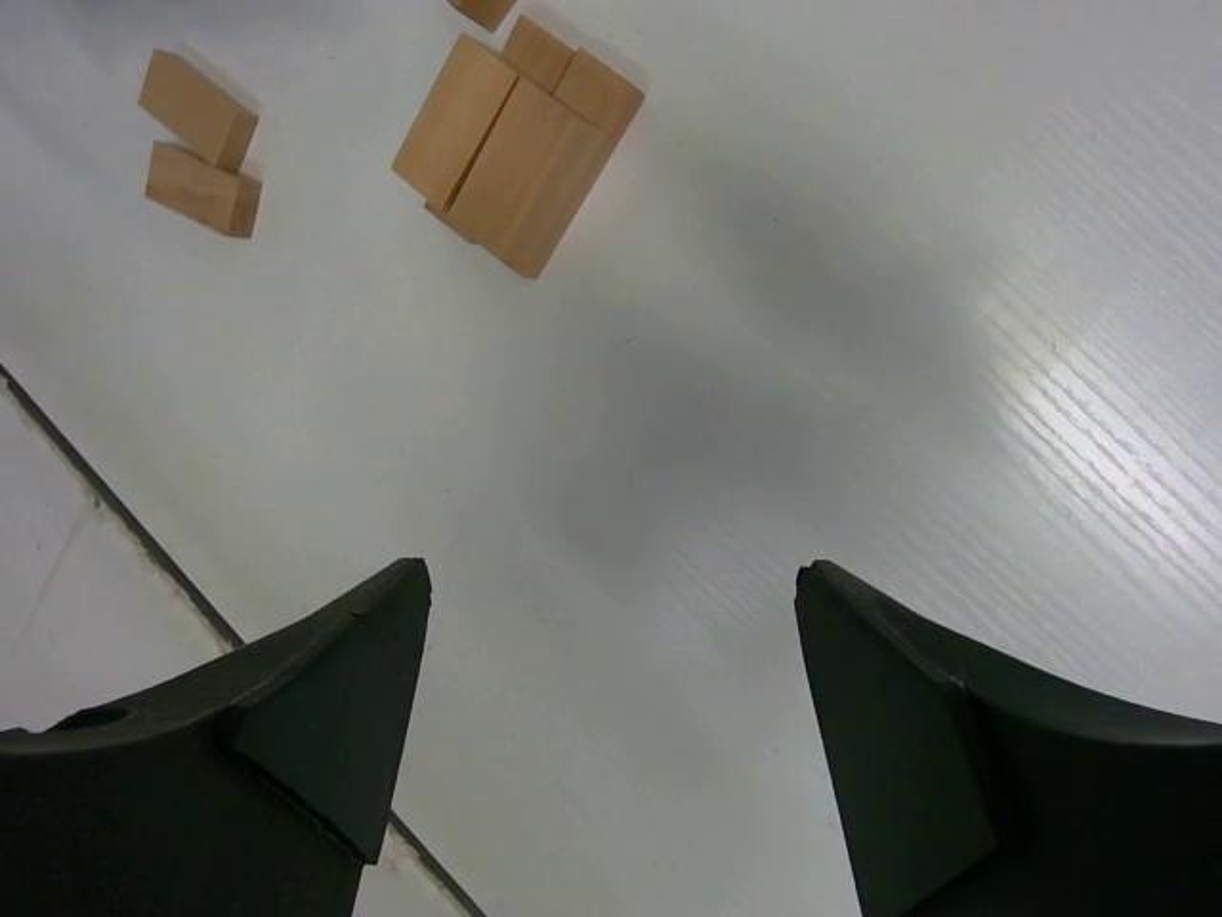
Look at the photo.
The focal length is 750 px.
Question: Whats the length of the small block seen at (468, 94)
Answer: It measures roughly 5.0 centimetres.

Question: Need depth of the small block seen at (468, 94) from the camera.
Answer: Depth: 23.9 centimetres.

